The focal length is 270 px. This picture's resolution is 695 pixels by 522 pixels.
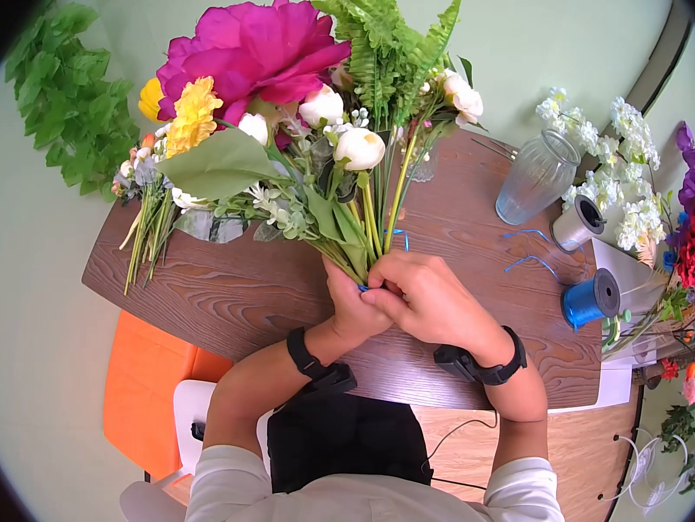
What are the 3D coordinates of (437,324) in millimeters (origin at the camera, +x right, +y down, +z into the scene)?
(75, 53, 213)

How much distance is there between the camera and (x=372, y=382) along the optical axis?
0.342 metres

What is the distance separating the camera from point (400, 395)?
0.335m

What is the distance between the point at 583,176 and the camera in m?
0.422

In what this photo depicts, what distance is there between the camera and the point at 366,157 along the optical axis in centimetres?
13.6

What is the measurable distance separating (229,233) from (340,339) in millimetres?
171

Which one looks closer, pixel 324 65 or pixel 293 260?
pixel 324 65

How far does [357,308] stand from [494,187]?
415 millimetres

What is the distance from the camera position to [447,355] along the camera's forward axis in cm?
27.3

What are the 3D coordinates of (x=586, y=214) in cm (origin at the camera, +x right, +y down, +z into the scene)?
(45.3, -9.2, 35.0)

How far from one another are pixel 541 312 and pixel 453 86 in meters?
0.395

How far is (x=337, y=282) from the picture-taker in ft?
0.882

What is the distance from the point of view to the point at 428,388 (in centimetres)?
33.6

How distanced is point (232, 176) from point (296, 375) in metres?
0.245

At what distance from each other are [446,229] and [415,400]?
284 mm

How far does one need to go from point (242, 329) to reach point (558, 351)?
21.14 inches

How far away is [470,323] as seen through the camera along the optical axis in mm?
211

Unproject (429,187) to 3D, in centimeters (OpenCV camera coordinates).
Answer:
(15.5, -14.1, 47.8)

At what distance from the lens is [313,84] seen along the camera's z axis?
5.58 inches
